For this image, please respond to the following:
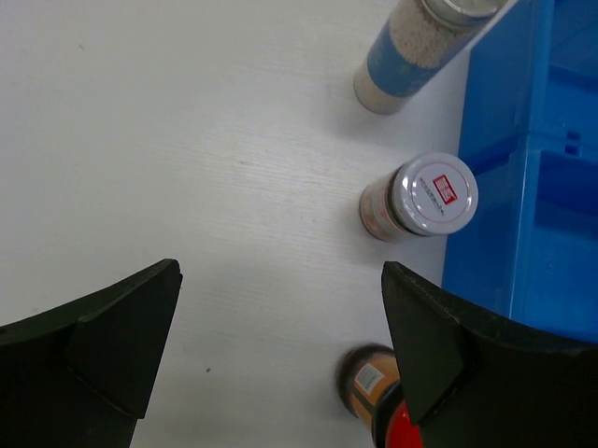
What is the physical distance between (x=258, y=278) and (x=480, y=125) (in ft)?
0.812

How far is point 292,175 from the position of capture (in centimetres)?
34.8

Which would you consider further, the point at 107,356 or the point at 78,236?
the point at 78,236

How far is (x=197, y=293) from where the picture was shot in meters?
0.327

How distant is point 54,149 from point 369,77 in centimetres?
28.8

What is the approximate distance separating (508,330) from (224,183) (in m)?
0.290

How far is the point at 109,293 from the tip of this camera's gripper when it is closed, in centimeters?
6.5

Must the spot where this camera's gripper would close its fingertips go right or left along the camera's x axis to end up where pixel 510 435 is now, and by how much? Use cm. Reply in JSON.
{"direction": "right", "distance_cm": 4.5}

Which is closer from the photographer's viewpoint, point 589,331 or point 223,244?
point 223,244

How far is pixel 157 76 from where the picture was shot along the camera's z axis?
0.341 metres

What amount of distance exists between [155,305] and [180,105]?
26.2cm

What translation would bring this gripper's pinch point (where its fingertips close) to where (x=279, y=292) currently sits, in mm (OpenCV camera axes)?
(-6, 43, 187)

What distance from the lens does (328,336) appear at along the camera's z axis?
0.338 metres

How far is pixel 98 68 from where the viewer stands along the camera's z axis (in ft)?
1.097

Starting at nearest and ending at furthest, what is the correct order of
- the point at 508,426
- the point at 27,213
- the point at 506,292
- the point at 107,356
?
the point at 508,426 < the point at 107,356 < the point at 506,292 < the point at 27,213

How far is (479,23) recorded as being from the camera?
229 millimetres

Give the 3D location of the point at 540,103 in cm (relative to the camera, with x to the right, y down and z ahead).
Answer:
(17.9, -9.0, 26.2)

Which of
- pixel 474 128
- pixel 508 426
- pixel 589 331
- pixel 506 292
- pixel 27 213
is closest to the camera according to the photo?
pixel 508 426

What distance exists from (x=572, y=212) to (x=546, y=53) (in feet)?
0.626

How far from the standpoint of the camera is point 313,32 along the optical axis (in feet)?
1.194

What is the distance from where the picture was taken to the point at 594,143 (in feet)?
0.873

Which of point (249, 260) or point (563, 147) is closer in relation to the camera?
point (563, 147)

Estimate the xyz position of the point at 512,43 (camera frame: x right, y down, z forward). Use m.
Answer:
(0.184, -0.153, 0.302)

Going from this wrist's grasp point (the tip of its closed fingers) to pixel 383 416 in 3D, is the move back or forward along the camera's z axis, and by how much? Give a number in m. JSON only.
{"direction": "forward", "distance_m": 0.073}

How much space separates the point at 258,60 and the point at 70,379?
338mm

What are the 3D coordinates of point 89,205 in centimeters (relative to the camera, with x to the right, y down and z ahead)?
(-17.9, -1.9, 32.2)

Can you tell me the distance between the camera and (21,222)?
0.314m
